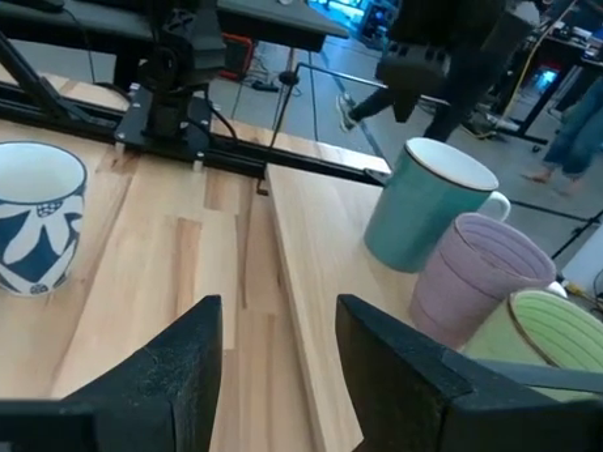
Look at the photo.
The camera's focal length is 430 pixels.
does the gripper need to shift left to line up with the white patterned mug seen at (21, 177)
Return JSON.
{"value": true}
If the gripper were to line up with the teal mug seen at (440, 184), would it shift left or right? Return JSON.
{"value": "right"}
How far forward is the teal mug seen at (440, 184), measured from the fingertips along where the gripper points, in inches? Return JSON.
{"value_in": 11.1}
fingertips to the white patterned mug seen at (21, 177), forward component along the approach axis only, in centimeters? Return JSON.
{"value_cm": 24.5}
